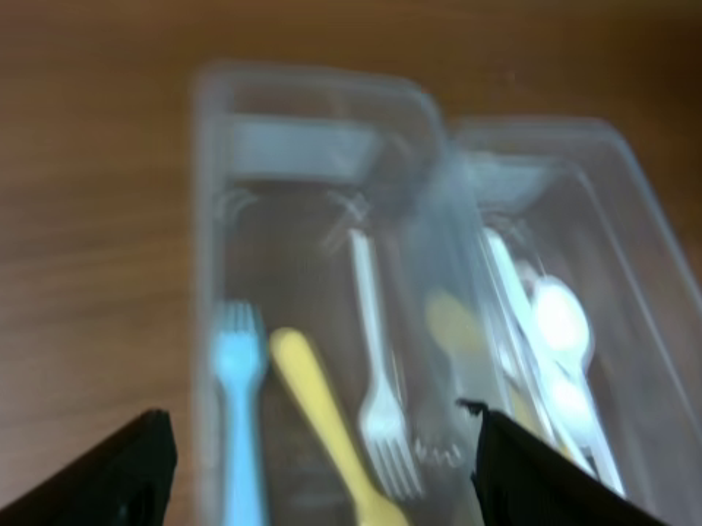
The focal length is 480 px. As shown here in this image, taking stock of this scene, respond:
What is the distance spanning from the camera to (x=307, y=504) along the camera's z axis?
0.261 m

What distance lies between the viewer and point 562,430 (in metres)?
0.315

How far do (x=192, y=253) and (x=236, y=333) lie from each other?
0.059 m

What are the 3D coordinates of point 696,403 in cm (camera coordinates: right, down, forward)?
(20.9, 8.5, 29.4)

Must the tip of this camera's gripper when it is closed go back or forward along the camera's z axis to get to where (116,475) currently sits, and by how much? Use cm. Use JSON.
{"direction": "back", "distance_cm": 2.6}

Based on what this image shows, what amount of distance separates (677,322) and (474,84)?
0.258 metres

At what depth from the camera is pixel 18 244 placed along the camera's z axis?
26.8 centimetres

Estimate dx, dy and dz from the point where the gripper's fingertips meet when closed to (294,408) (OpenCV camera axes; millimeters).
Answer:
(-28, 52, 184)

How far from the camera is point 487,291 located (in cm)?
34.4

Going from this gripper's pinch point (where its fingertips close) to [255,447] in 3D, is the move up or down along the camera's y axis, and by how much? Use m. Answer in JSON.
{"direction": "down", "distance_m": 0.070}

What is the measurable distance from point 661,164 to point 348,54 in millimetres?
319

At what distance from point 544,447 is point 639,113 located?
1.711ft

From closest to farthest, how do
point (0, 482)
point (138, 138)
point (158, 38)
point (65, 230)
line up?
point (0, 482) < point (65, 230) < point (138, 138) < point (158, 38)

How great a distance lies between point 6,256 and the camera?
26.3 cm

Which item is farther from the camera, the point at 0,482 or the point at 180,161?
the point at 180,161

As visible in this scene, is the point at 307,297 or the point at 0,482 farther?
the point at 307,297

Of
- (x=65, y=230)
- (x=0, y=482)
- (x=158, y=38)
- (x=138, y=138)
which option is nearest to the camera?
(x=0, y=482)

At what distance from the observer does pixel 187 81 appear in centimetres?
34.5

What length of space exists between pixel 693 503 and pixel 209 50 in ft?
1.526

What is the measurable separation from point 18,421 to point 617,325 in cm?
36.9

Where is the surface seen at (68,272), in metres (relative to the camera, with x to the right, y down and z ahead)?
(-0.167, 0.006, 0.270)

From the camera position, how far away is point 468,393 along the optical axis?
1.027 feet

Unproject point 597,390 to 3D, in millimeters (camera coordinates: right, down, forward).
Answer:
(172, 90, 338)

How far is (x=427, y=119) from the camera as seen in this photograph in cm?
26.8

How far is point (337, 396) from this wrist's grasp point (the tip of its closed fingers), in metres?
0.199

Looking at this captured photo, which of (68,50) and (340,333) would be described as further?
(68,50)

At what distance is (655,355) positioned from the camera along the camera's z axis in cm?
30.9
